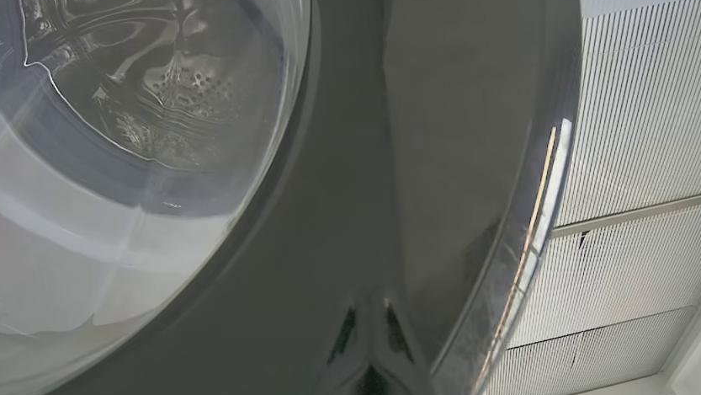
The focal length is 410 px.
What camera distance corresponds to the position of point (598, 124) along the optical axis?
1.427m

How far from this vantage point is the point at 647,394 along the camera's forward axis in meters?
2.264

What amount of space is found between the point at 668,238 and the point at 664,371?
1174 mm

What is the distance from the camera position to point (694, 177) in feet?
5.201

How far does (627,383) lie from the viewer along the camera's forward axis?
92.48 inches

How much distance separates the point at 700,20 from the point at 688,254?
1178 millimetres

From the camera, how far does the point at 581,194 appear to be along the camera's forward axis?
5.288ft

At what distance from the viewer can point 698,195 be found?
1640 mm

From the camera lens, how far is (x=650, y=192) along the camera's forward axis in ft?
5.318

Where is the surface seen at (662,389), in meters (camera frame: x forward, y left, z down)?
(2.274, -1.915, 1.175)

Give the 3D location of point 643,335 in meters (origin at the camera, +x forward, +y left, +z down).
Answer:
(2.173, -1.682, 0.791)

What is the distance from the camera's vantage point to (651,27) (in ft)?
4.043
